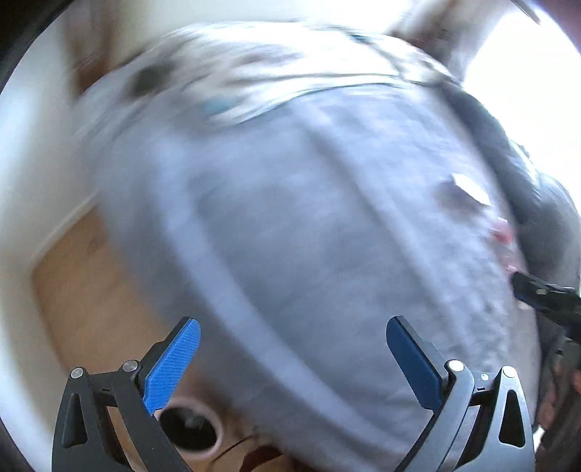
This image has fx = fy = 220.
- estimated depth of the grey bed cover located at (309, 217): 23 centimetres.
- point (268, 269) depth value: 20 centimetres.
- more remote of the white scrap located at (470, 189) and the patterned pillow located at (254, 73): The white scrap.
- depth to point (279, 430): 15 centimetres.
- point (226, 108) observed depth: 24 centimetres.
